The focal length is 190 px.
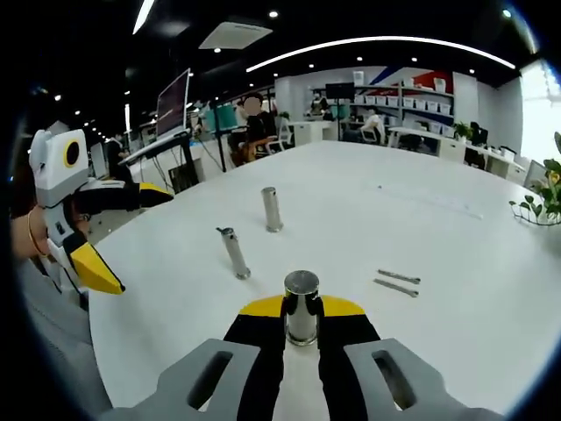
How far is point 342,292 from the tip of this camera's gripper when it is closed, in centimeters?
6.6

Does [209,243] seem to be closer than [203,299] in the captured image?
No

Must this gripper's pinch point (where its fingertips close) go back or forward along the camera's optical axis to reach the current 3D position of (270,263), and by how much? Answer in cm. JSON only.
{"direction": "forward", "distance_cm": 9.1}

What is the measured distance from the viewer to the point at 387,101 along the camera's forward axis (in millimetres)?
3666

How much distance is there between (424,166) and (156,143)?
91.1 centimetres

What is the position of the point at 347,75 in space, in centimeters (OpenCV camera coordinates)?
(157.7, -394.9, 406.1)

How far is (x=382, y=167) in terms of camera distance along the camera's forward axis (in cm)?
52.2

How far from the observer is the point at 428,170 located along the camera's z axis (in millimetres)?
494

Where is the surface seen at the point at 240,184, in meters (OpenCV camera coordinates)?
(-0.134, -0.077, 0.468)

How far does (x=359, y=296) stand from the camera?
163 millimetres

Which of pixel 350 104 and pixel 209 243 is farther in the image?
pixel 350 104

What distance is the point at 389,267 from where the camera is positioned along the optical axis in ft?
0.62

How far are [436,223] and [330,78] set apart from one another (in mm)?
5763

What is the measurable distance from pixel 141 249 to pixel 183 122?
0.46 metres

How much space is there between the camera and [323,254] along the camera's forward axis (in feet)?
0.73

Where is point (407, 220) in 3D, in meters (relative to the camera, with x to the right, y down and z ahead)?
(0.188, 0.010, 0.264)

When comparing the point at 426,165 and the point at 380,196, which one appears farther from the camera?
the point at 426,165

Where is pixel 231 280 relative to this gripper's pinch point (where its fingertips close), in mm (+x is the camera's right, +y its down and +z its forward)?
(-73, 13, 70)

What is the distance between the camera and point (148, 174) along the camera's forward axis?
55.53 inches

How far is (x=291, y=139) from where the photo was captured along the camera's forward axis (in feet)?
11.27

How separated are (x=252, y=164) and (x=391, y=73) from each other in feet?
17.80

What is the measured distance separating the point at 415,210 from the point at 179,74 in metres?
0.90

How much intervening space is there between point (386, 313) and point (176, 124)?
2.510ft

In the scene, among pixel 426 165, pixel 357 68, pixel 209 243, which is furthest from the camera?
pixel 357 68

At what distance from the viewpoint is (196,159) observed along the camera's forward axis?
177.6 centimetres

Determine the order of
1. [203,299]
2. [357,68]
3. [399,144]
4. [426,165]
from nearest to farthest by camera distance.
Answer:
[203,299] → [426,165] → [399,144] → [357,68]

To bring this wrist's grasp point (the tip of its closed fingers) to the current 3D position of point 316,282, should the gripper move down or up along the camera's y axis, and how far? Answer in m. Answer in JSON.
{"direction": "up", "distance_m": 0.022}
